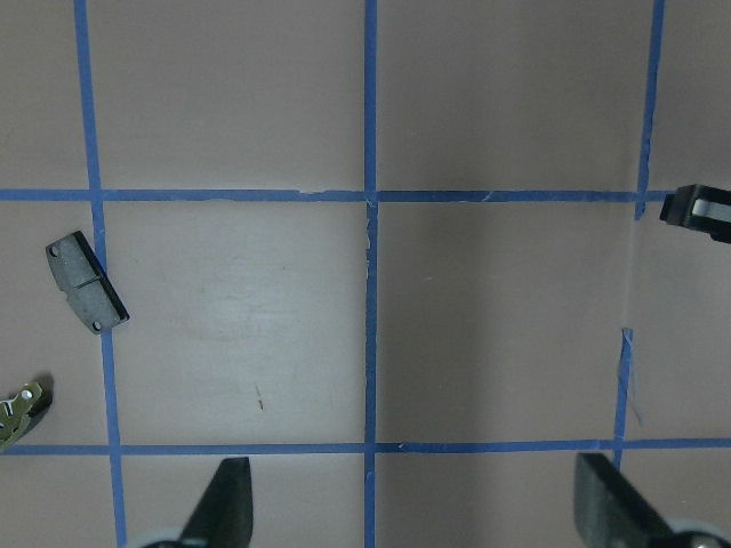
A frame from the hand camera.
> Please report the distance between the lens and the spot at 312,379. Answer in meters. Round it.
0.50 m
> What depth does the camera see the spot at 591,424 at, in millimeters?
511 mm
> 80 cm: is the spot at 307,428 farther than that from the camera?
No
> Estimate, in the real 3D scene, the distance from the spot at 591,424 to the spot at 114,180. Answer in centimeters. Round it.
49 cm
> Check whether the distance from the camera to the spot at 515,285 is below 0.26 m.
No
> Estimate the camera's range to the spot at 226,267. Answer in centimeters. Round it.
48 cm
